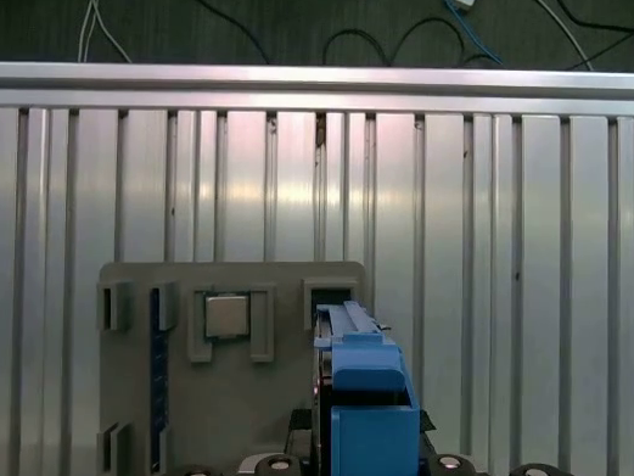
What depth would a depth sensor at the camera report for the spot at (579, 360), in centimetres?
38.3
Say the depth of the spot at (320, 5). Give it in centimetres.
124.8
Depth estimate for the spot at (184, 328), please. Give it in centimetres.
37.3
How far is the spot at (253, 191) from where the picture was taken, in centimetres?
39.0
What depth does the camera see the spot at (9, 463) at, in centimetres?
37.9
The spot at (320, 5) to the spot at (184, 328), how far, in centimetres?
110.7
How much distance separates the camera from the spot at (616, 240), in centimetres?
39.0
